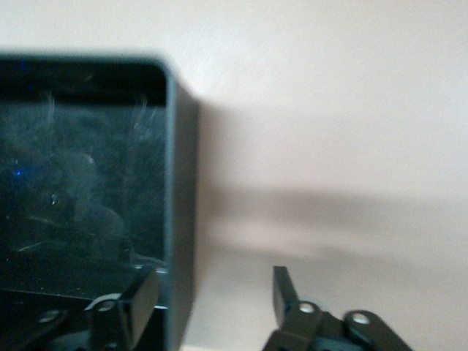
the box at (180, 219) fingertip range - 2.3 inches
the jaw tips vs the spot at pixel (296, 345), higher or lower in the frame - higher
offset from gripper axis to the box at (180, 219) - left by 1.1 inches / up by 0.9 inches
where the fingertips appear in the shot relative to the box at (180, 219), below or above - below
